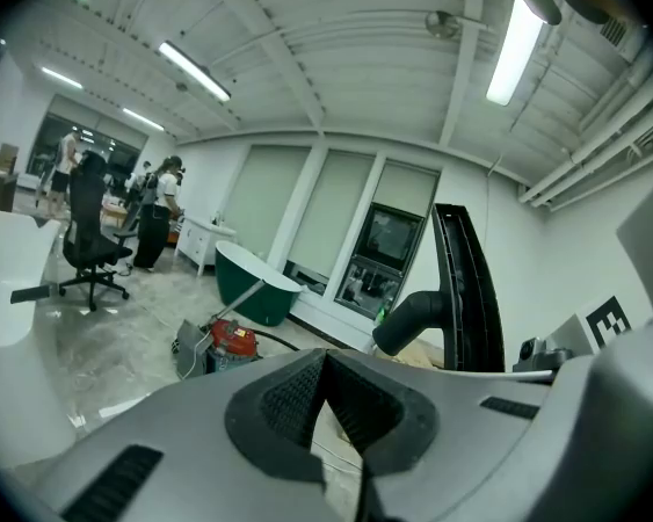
What's the depth to pixel <342, 127>? No need to be exact.
=> 207 centimetres.
Which has the lower depth value, pixel <372, 152> or pixel <207, 153>?
=> Pixel <372, 152>.
For my depth test, please say which of pixel <232, 362> and pixel <352, 244> is the farther object.
=> Pixel <352, 244>.
Tell me the distance from the viewpoint to pixel <313, 320>. No need to be exact.
=> 216 centimetres.
